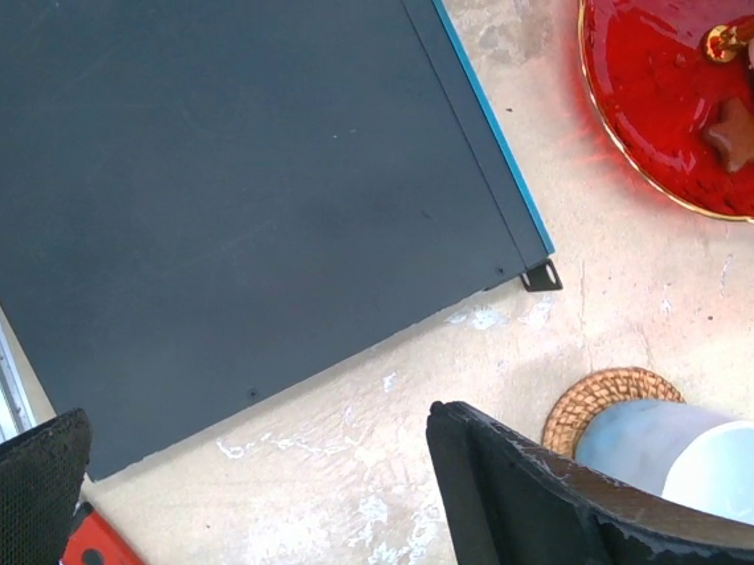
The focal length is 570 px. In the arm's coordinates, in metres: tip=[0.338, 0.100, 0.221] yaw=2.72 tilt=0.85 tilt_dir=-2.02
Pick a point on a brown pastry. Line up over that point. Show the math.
Brown pastry: pixel (736, 135)
Spot straight below the gripper: (271, 373)
Gap right in the picture ≈ 0.291 m
Gap up in the picture ≈ 0.148 m
Picture right, in the arm's axes = (cos(yaw), sin(yaw)) = (cos(2.72), sin(2.72)) = (-0.912, 0.409)
Picture up, in the arm's axes = (-sin(yaw), cos(yaw)) = (-0.409, -0.912)
Move = gap right × picture right + gap up × picture up = 0.291 × (-0.912, 0.409) + 0.148 × (-0.409, -0.912) = (-0.326, -0.016) m
Target = tip + move = (0.338, 0.100) + (-0.326, -0.016) = (0.012, 0.084) m
Distance to move = √((-0.326)² + (-0.016)²) = 0.326 m
Lined up before moving (within 0.02 m)? 0.326 ≥ 0.02, so no
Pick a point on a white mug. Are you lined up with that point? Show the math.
White mug: pixel (700, 439)
Spot straight below the gripper: (271, 373)
Gap right in the picture ≈ 0.210 m
Gap up in the picture ≈ -0.029 m
Picture right, in the arm's axes = (cos(yaw), sin(yaw)) = (cos(2.72), sin(2.72)) = (-0.912, 0.409)
Picture up, in the arm's axes = (-sin(yaw), cos(yaw)) = (-0.409, -0.912)
Move = gap right × picture right + gap up × picture up = 0.210 × (-0.912, 0.409) + (-0.029) × (-0.409, -0.912) = (-0.180, 0.112) m
Target = tip + move = (0.338, 0.100) + (-0.180, 0.112) = (0.158, 0.212) m
Distance to move = √((-0.180)² + 0.112²) = 0.212 m
Lined up (within 0.02 m)? 0.212 ≥ 0.02, so no
